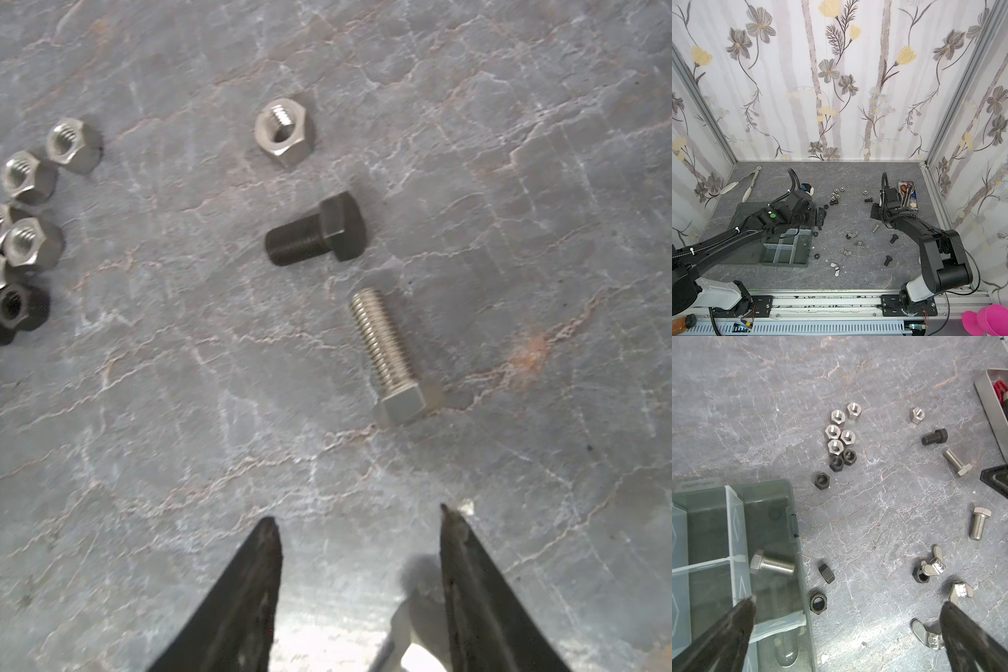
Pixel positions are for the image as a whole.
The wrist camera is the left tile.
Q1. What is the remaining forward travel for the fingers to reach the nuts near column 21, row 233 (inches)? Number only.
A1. 5.5

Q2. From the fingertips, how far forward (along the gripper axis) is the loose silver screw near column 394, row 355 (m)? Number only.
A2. 0.066

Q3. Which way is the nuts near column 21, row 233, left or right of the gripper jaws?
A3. left

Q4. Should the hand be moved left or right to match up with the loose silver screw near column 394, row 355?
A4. right

